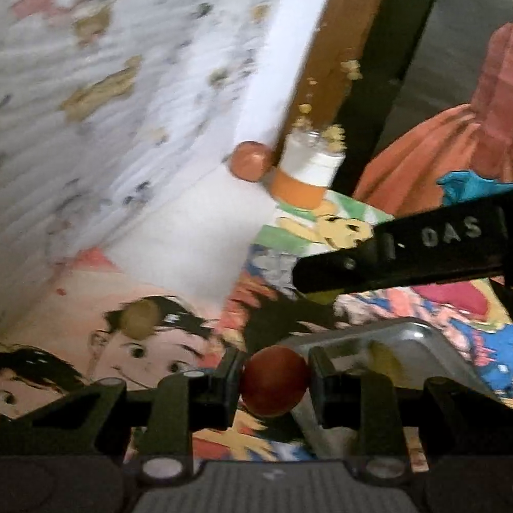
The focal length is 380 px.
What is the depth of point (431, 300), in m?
0.426
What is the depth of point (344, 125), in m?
0.779
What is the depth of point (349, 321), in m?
0.366
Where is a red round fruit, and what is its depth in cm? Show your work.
Position in the image: (274, 380)
Opposite edges: (275, 345), (275, 416)
Size in the image = 416 - 345 = 71 px
Real size ≈ 2.7 cm
Depth = focal length × real size / size in the image = 380 × 2.7 / 71 = 14.5 cm
